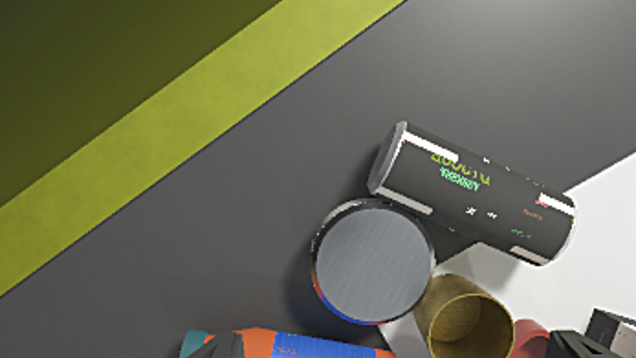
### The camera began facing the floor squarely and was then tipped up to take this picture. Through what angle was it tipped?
Approx. 3°

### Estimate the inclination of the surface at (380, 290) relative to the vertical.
Approx. 90°

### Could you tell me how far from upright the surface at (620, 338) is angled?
Approx. 0°

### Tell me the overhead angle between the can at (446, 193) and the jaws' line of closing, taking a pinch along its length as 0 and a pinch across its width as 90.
Approx. 24°

